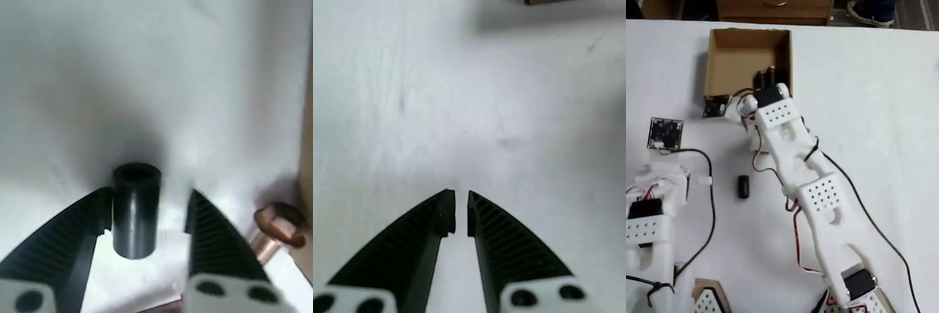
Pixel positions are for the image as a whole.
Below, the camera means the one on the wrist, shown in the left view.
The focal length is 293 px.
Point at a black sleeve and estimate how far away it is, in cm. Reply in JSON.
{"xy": [137, 210], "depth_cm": 11.8}
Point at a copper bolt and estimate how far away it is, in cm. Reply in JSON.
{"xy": [276, 232], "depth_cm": 12.8}
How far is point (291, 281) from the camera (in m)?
0.153
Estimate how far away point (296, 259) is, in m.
0.141
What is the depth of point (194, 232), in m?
0.098
